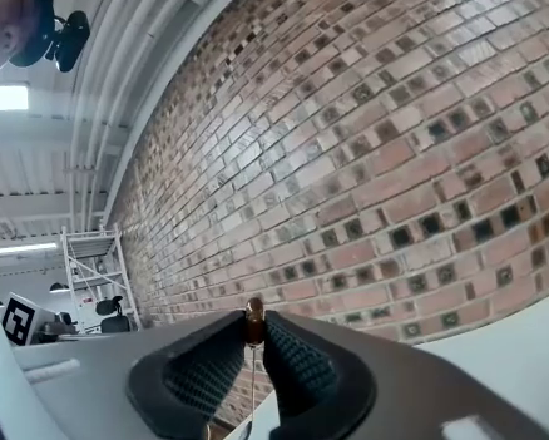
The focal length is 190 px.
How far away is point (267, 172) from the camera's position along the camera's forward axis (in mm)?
610

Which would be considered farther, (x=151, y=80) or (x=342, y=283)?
(x=151, y=80)

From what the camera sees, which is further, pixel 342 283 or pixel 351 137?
pixel 342 283

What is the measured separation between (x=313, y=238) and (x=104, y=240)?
236.8 centimetres

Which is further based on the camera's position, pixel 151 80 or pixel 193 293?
pixel 151 80

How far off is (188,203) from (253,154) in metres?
0.455

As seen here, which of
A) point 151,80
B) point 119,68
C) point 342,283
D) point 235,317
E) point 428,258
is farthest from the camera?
point 151,80

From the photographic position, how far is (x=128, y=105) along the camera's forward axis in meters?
1.416

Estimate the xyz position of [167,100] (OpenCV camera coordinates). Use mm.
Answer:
(-682, -784, 1000)

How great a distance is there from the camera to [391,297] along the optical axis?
0.426m

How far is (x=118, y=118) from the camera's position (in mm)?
1468

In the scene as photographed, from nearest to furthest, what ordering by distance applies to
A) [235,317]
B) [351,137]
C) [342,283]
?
[235,317] → [351,137] → [342,283]

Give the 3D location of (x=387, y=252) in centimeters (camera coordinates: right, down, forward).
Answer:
(27.8, 7.9, 43.0)

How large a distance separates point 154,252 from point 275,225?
1037mm

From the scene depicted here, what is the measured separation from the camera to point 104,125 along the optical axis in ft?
3.820

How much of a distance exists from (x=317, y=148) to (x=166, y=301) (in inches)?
52.23

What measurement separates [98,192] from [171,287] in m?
2.597

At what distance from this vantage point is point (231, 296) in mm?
750

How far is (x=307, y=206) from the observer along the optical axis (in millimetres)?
541

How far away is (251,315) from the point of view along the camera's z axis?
102 millimetres

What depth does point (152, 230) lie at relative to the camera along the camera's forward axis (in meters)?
1.172

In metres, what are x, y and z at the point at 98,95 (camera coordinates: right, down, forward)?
(-1.332, -0.975, 0.943)

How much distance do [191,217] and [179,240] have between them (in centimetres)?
17.8
